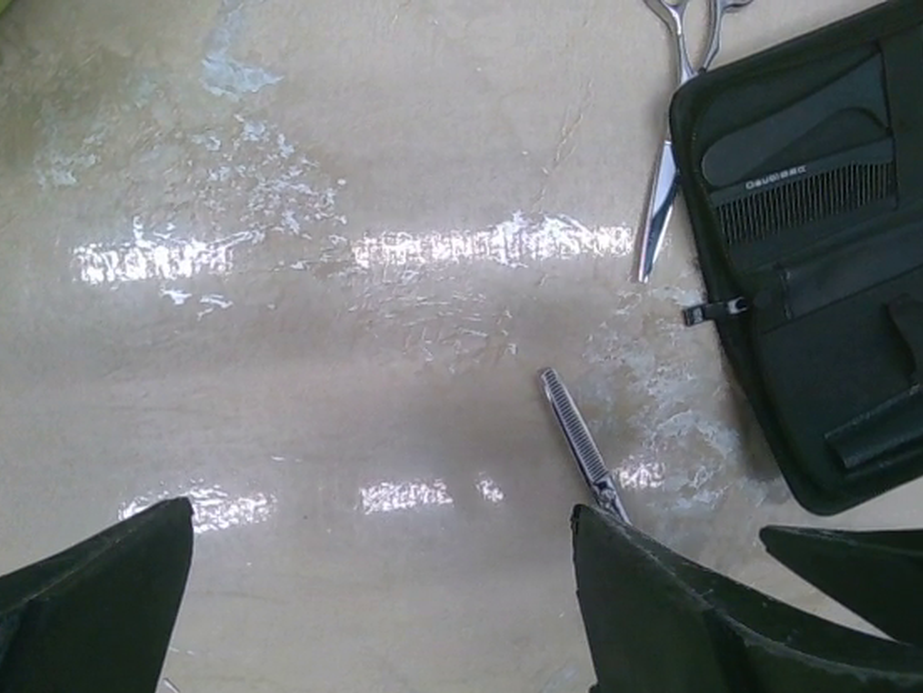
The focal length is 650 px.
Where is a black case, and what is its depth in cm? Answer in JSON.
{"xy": [808, 142], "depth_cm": 29.1}
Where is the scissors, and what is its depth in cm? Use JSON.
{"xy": [660, 209], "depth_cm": 30.2}
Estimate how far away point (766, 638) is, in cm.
7.4
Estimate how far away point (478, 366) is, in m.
0.30
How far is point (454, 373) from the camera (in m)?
0.30
